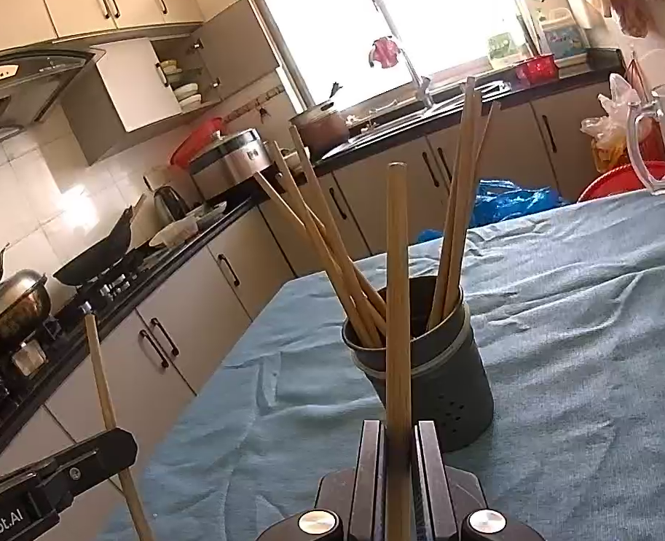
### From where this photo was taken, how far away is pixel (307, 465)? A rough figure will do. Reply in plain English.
Around 1 foot.

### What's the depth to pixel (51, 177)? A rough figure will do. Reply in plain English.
It's roughly 5 feet from the lens.

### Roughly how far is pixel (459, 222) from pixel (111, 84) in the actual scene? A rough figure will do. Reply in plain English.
Estimated: 6 feet.

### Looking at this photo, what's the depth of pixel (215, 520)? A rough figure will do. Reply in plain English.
It's 1 foot away.

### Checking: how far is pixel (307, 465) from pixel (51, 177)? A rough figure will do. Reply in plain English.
Straight line: 6 feet.

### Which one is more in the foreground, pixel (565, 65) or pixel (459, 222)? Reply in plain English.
The nearer one is pixel (459, 222).

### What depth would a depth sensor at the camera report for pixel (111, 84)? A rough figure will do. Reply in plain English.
Close to 5 feet.

